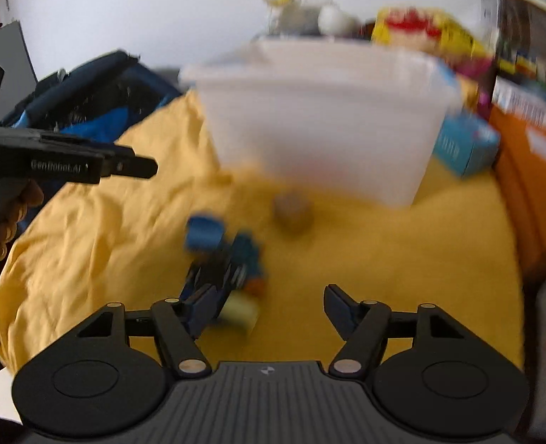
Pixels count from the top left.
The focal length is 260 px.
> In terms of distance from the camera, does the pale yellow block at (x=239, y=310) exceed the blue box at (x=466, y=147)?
no
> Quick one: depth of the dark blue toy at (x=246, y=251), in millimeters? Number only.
230
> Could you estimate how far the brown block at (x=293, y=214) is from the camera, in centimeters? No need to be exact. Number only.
24
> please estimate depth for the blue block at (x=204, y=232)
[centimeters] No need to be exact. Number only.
23
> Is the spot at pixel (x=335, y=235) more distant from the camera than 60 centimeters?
no
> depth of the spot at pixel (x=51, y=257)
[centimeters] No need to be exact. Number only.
25
